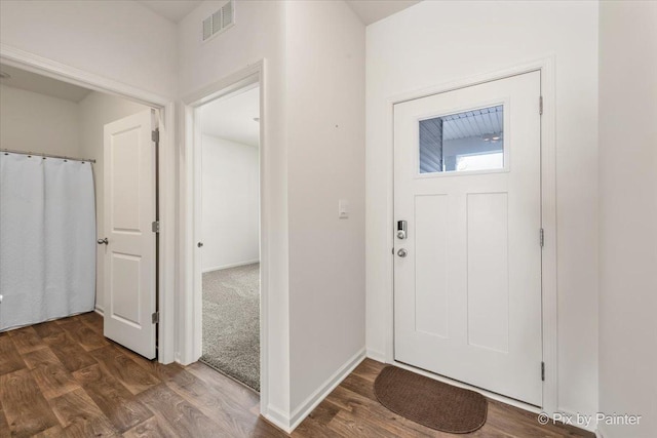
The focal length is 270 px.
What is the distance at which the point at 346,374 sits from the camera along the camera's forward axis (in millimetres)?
2039

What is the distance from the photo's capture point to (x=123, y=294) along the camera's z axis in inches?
96.6

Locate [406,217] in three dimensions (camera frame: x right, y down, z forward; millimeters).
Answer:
(593, -8, 2100)

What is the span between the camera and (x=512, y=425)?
5.07 ft

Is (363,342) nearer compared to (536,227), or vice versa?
(536,227)

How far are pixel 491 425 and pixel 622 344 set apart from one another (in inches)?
31.4

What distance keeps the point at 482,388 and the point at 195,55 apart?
316 centimetres

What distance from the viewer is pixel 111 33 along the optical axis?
190 cm

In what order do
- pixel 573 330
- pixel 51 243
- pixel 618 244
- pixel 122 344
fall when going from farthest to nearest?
pixel 51 243 → pixel 122 344 → pixel 573 330 → pixel 618 244

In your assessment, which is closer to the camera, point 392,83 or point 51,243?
point 392,83

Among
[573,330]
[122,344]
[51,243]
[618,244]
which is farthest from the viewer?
[51,243]

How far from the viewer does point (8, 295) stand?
9.38 feet

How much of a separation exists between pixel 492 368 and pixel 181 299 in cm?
231

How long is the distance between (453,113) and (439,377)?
6.16 feet

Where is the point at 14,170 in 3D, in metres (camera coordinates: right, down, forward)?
(-3.36, -0.52, 2.94)

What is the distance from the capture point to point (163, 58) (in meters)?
2.18

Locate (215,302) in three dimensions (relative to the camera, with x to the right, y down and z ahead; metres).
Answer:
(-1.52, 1.12, 3.68)

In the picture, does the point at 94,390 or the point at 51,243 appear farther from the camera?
the point at 51,243

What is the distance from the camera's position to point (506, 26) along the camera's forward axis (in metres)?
1.72

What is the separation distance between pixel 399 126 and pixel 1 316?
14.2 feet

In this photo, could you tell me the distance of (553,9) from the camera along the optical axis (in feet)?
5.14

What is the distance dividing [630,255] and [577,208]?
1.47 ft

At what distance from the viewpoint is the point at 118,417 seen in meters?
1.61
